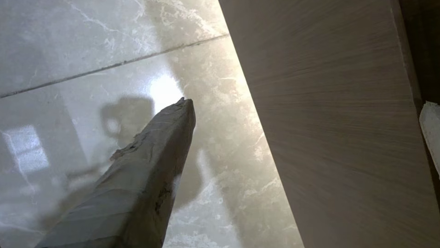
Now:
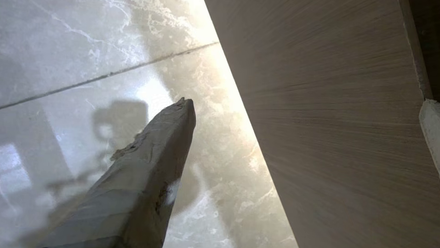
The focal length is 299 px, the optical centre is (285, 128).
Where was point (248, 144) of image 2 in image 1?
[253, 134]
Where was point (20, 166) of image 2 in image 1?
[39, 146]
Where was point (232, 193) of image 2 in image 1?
[236, 181]
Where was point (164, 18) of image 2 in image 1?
[176, 10]
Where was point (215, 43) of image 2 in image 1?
[225, 35]
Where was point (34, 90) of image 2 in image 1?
[53, 75]
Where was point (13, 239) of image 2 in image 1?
[30, 215]
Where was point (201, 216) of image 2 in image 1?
[206, 202]
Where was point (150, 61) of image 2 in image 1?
[162, 51]
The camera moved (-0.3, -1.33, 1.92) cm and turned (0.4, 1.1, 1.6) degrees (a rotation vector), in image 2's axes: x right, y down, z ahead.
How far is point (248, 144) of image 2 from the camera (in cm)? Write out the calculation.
In image 1: (253, 134)
Lens distortion: small
With the camera's turn undone = (253, 134) rotated by (-0.4, -1.1, -1.6) degrees = (247, 137)
Parallax in y = 137 − 144 = -7 px, too small to triangulate
Estimated depth ≈ 59.3 cm
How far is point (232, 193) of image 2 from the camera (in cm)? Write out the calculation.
In image 1: (236, 181)
Lens distortion: small
With the camera's turn undone = (236, 181) rotated by (-0.4, -1.1, -1.6) degrees = (232, 185)
Parallax in y = 185 − 193 = -8 px, too small to triangulate
Estimated depth ≈ 58.3 cm
